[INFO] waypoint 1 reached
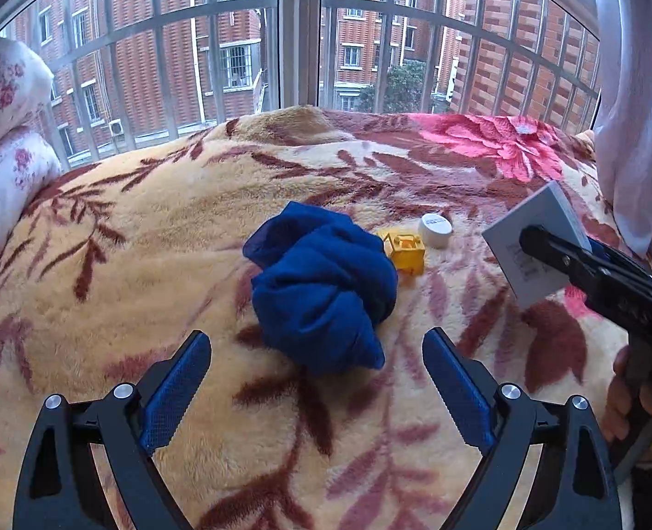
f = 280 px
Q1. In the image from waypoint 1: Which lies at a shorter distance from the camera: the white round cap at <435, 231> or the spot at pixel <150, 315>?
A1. spot at pixel <150, 315>

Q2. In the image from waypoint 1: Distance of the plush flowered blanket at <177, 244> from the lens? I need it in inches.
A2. 8.6

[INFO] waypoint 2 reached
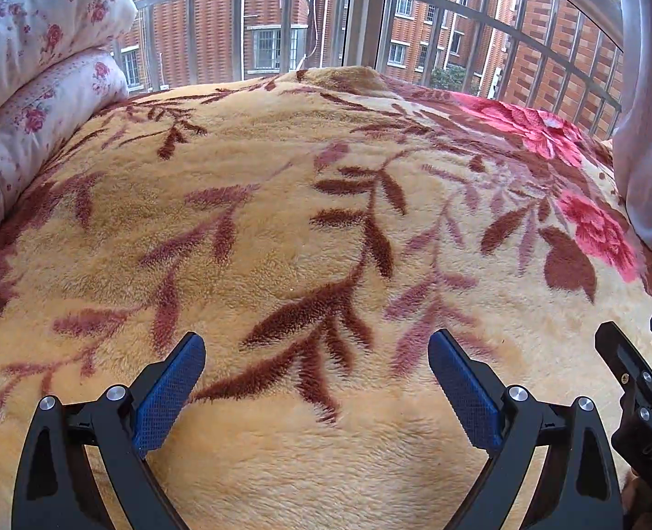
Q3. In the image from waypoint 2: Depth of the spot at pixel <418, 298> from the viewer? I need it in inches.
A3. 6.5

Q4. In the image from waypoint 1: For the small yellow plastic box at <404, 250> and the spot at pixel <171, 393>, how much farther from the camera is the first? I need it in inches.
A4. 4.6

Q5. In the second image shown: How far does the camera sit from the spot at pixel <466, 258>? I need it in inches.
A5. 7.4

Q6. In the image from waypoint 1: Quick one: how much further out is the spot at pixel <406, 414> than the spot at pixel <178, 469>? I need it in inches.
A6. 1.5

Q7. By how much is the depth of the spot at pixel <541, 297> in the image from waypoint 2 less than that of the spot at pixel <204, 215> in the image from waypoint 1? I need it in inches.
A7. 2.8

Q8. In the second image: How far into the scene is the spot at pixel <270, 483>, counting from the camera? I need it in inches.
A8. 3.1

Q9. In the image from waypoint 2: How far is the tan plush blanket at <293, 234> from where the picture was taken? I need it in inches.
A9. 6.9

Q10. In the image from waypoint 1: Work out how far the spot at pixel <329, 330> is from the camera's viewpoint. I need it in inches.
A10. 4.9

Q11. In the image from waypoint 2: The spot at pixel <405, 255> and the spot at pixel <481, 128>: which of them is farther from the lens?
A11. spot at pixel <481, 128>

